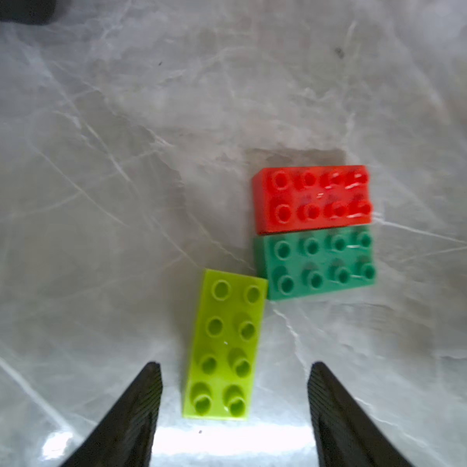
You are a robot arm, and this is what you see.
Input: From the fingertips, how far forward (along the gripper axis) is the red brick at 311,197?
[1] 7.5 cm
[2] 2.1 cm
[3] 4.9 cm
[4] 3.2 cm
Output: [1] 7.5 cm
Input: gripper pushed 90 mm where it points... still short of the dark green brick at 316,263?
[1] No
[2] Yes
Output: [1] No
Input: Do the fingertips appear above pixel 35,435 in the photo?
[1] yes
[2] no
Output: [1] yes
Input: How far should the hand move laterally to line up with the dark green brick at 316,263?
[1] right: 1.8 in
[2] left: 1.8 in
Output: [1] right: 1.8 in
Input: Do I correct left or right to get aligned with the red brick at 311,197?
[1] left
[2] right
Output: [2] right
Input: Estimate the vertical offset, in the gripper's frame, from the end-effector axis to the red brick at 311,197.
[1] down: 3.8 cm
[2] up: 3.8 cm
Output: [2] up: 3.8 cm
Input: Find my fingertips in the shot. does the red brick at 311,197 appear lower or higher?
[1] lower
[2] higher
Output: [2] higher
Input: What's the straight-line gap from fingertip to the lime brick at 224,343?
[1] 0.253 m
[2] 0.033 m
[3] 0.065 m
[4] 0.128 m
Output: [2] 0.033 m
